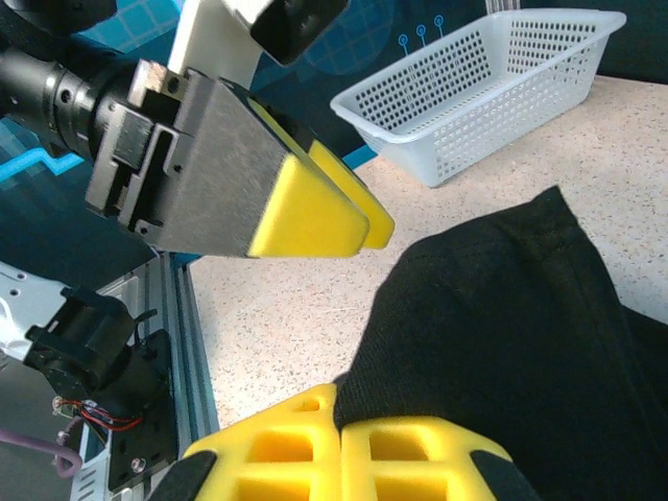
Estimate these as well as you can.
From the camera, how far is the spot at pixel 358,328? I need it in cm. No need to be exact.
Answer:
~43 centimeters
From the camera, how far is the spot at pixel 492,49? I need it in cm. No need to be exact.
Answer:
~71 centimeters
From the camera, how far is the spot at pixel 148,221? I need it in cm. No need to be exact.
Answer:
~14 centimeters
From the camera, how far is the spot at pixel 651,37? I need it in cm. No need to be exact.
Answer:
~54 centimeters
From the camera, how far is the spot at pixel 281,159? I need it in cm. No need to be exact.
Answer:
~12 centimeters
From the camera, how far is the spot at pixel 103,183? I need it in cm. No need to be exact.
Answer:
~15 centimeters
